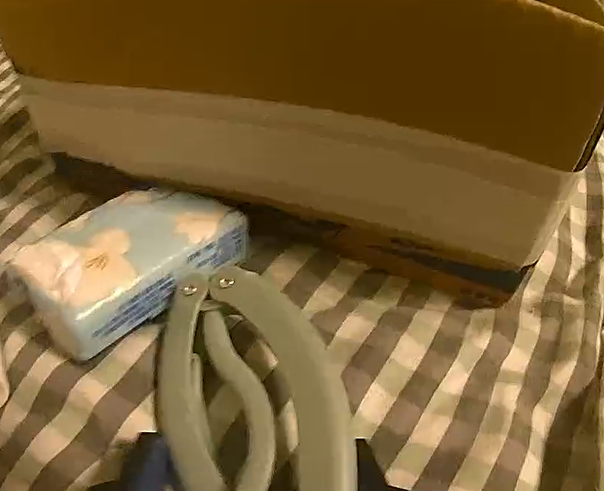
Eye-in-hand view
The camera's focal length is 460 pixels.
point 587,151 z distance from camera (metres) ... 0.108
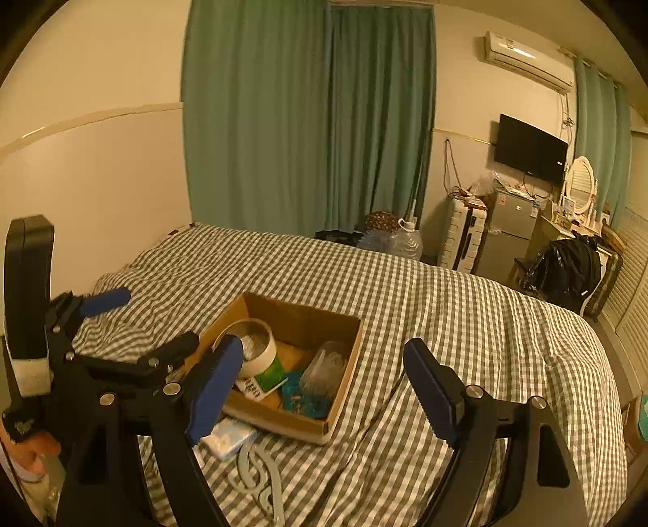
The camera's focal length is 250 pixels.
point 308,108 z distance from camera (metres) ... 1.632
